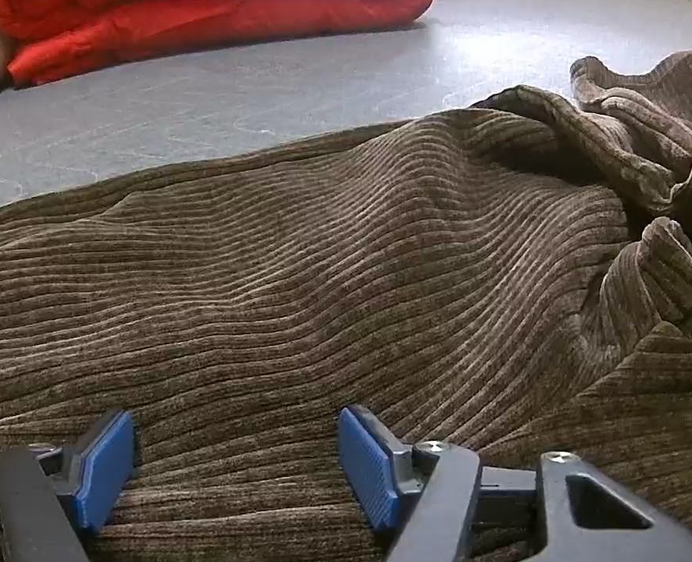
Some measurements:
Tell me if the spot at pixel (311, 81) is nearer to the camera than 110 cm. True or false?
true
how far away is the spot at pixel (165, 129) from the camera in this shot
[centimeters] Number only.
39.5
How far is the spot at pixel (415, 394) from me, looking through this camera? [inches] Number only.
6.5
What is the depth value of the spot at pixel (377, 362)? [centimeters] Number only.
17.3
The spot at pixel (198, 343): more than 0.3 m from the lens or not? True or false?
false
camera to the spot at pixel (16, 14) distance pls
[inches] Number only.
24.1
